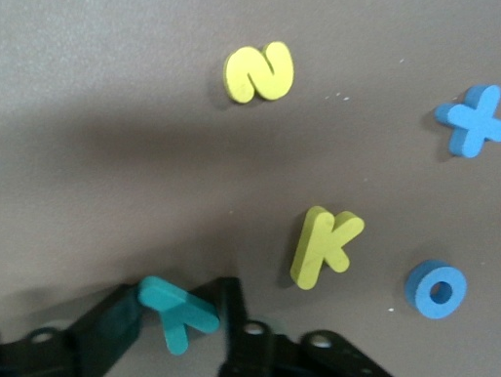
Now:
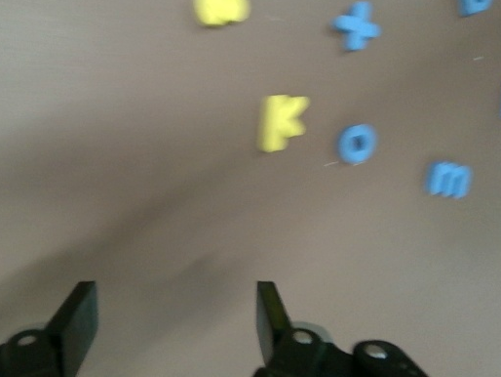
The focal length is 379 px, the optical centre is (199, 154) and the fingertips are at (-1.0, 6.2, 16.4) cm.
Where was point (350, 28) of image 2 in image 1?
[460, 124]
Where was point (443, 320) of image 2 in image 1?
out of view
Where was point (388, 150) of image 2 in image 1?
[479, 311]
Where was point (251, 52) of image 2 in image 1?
[296, 142]
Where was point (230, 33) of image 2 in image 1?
[267, 112]
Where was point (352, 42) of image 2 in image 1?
[461, 144]
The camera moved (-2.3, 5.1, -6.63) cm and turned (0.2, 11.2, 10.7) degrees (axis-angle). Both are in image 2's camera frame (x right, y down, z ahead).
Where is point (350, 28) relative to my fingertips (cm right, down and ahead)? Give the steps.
In image 1: (460, 124)
Lens distortion: small
Corrected for the turn = (460, 124) rotated by (-0.2, -11.2, -10.7) degrees = (354, 92)
Shift in y = 92 - 28 = 64 px
Pixels from centre = 92 - 154 = -62 px
Depth = (focal length * move down - pixels from centre * move ahead) / shift = (379 * 5.1 - (-62) * (-6.63)) / 64 = (1932.9 - 411.06) / 64 = 1521.84 / 64 = 23.8 cm
Right of the camera = (x - centre x) * depth / focal length = (350 - 199) * 23.8 / 379 = 9.5 cm
Down from the camera = (y - centre y) * depth / focal length = (28 - 154) * 23.8 / 379 = -7.9 cm
Offset = (right, down, depth) - fingertips = (9.5, -7.9, 23.8) - (-1.0, 6.2, 16.4) = (10.5, -14.1, 7.4) cm
Would closing now pinch that exact spot? no
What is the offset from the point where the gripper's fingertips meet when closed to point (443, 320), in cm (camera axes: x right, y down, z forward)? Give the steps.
In image 1: out of view, so can't triangulate
Estimated depth ≈ 30.8 cm
Right of the camera ≈ 20.0 cm
Down from the camera ≈ 13.7 cm
Offset = (right, down, depth) - fingertips = (20.0, 13.7, 30.8) - (-1.0, 6.2, 16.4) = (21.0, 7.5, 14.4) cm
Would closing now pinch that exact spot? no
